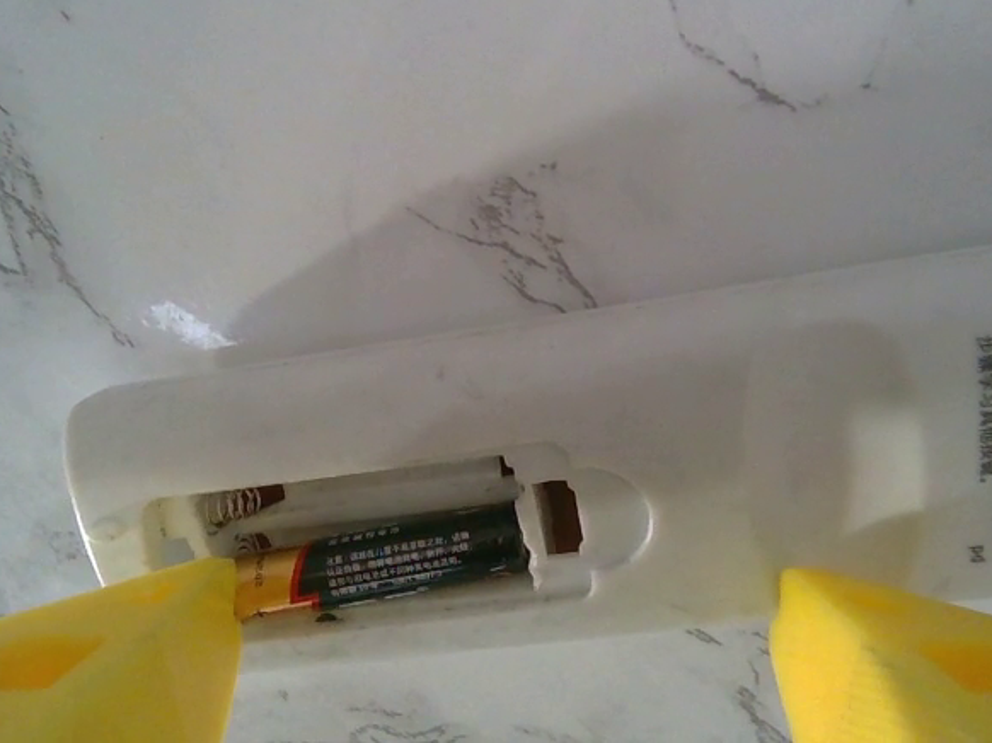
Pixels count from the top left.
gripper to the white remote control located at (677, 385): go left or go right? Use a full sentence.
Compared with the jaws, the white remote control located at (677, 385) is off to the right.
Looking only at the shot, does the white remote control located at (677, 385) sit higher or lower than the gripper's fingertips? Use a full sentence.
The white remote control located at (677, 385) is higher in the shot.
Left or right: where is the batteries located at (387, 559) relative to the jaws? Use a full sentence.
From the hand's current position, the batteries located at (387, 559) is to the left.
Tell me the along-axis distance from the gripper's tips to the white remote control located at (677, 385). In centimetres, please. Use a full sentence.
The remaining forward travel before the fingers are even with the white remote control located at (677, 385) is 0.5 centimetres.
